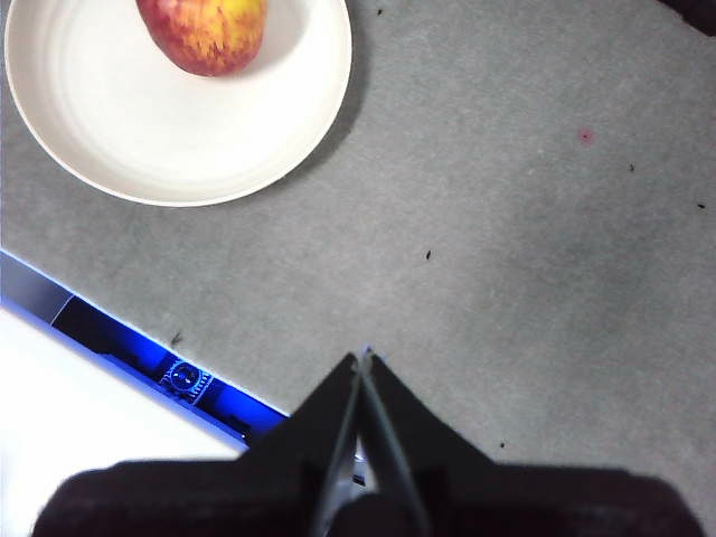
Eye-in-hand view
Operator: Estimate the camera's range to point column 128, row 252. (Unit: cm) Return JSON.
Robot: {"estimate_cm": 31.0}
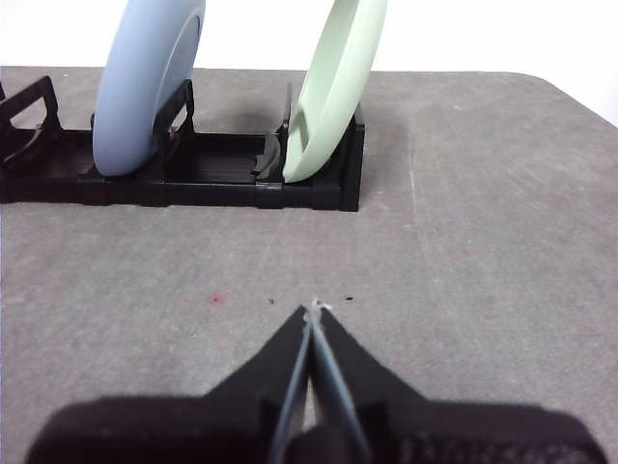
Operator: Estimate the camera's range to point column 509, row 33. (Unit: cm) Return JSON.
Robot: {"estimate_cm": 69.9}
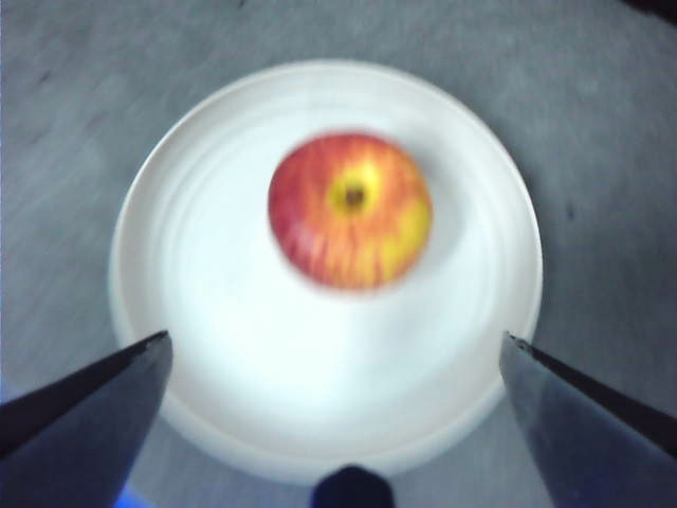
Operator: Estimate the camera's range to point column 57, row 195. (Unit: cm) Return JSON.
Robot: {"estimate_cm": 26.2}
